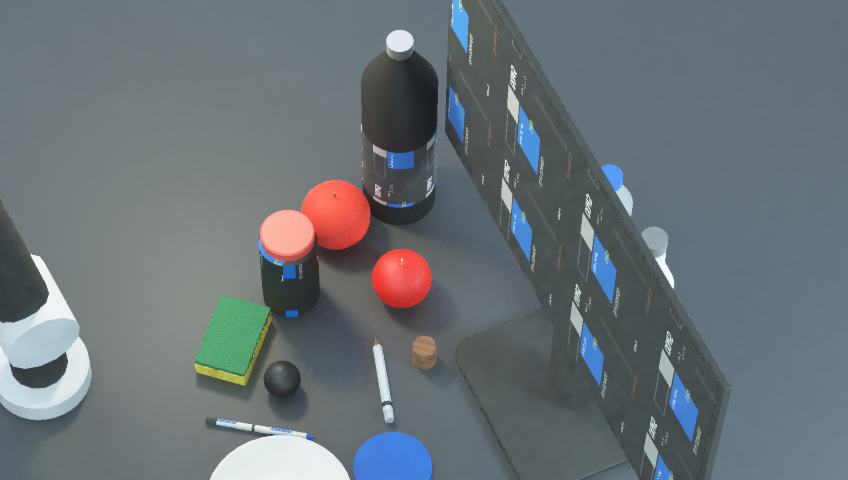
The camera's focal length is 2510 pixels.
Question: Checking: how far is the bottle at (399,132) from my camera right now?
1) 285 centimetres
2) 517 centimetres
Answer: 1

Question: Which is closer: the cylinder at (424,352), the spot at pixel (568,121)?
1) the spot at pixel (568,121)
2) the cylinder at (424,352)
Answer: 1

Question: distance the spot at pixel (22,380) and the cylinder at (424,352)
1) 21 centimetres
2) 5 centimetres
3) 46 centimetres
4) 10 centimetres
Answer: 3

